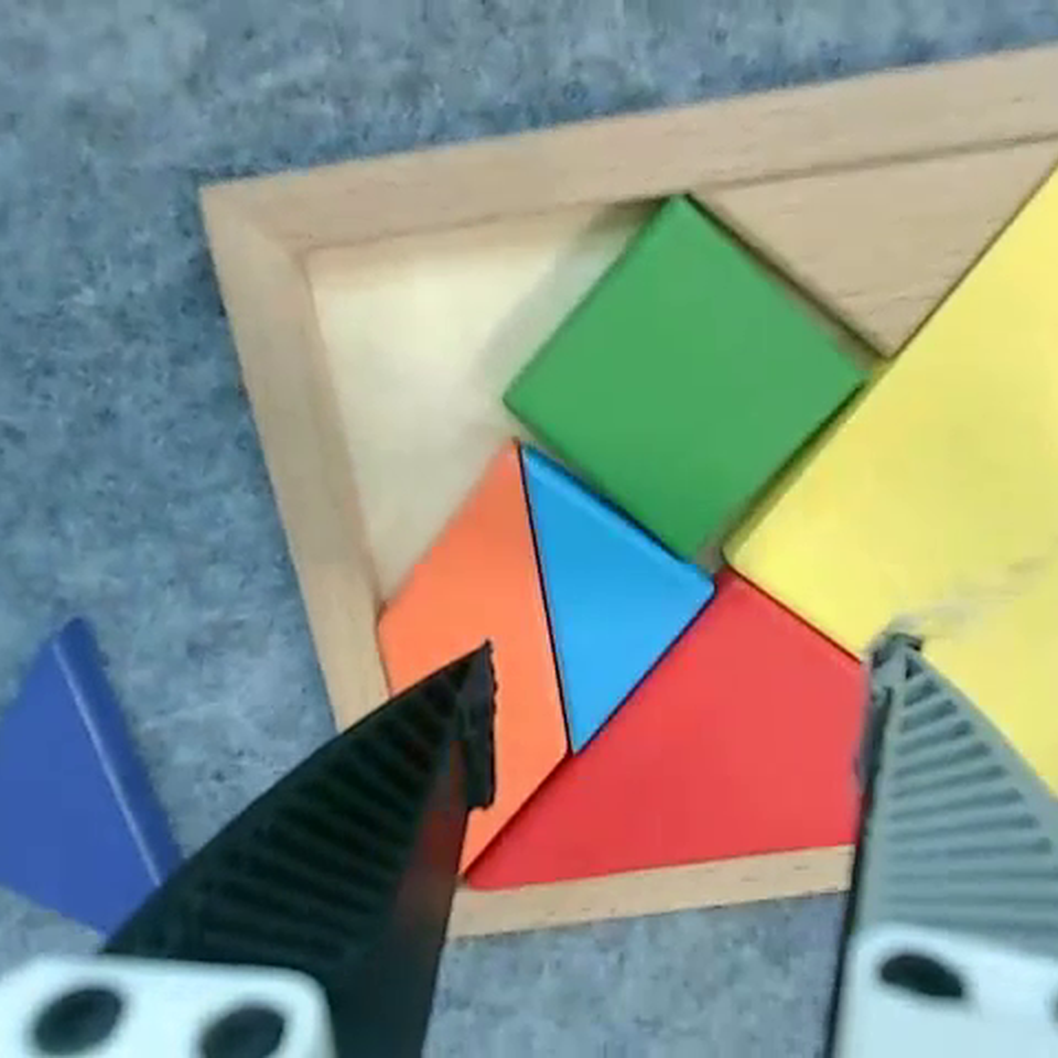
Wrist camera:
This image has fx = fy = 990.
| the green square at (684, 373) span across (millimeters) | 35 |
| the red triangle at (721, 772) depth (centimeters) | 15.3 |
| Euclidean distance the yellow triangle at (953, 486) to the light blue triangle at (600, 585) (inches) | 2.0 |
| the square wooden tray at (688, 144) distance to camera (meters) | 0.123 |
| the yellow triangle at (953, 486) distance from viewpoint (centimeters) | 13.7 |
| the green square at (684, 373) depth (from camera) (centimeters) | 13.1 |
